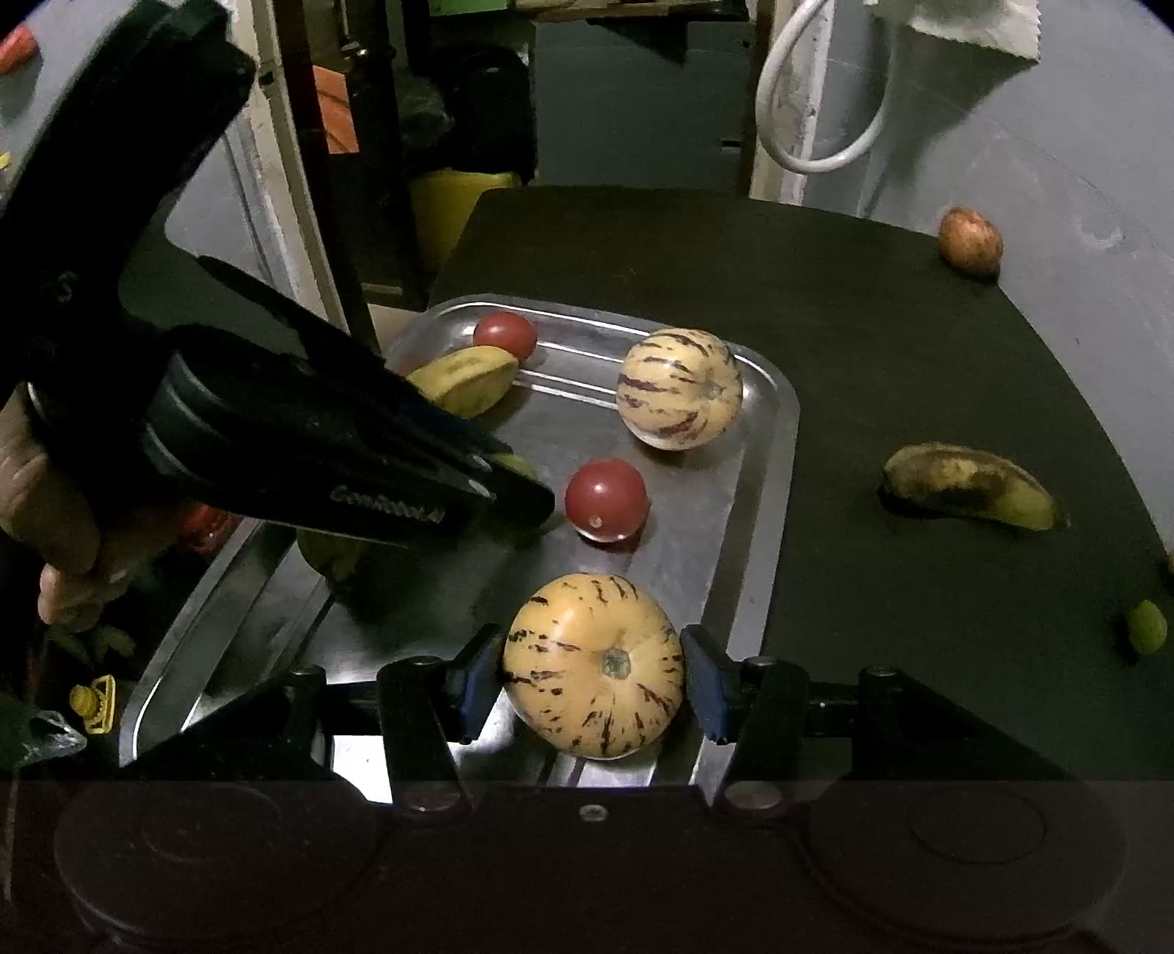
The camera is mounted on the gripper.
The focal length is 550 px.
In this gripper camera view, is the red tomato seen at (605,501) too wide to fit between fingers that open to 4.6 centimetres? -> No
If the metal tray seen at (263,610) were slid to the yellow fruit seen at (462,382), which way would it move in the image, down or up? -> Up
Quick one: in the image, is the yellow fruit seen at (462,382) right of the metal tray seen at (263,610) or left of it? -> Right
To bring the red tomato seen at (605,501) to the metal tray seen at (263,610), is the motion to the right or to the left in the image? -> Left
